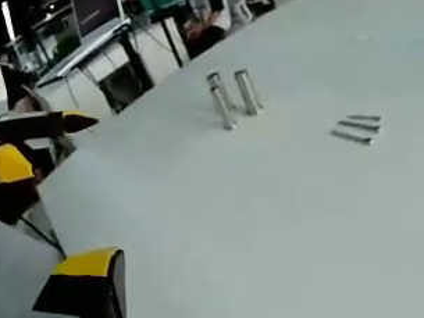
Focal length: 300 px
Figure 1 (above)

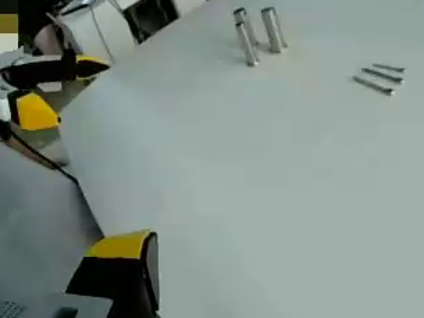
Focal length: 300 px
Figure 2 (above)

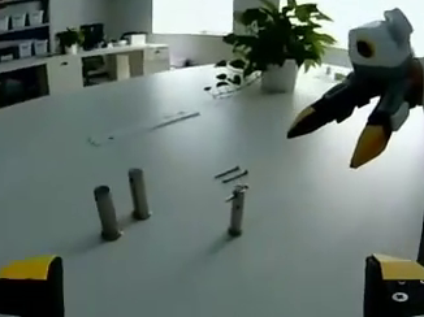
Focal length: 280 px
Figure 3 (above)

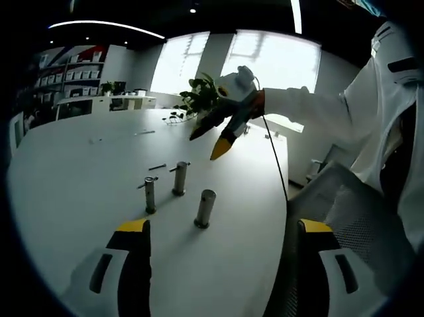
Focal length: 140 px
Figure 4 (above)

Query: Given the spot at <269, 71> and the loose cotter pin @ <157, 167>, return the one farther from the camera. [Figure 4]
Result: spot at <269, 71>
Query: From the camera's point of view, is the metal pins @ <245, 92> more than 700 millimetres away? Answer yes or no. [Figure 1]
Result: no
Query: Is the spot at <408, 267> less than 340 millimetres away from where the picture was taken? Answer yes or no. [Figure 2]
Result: yes
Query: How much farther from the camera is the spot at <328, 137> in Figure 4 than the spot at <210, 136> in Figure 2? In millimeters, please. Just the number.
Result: 1472
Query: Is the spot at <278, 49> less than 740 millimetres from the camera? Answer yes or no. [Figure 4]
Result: no
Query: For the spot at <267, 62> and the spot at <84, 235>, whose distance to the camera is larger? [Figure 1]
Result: spot at <267, 62>
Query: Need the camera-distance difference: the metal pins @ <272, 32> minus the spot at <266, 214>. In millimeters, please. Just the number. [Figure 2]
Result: 131
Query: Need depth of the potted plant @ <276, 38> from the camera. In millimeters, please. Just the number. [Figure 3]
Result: 884
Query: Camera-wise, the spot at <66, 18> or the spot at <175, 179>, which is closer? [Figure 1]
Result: spot at <175, 179>
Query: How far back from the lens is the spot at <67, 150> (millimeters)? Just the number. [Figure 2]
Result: 454
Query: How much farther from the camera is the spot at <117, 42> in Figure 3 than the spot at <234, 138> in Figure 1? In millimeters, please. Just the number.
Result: 3273
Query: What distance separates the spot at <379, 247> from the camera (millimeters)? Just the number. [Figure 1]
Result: 184
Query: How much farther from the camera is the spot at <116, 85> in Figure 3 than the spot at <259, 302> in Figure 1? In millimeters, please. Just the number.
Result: 879
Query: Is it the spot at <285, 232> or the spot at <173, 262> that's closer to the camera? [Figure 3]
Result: spot at <173, 262>
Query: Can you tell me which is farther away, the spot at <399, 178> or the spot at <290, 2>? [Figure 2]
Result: spot at <290, 2>
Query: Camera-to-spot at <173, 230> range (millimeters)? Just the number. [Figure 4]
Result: 183
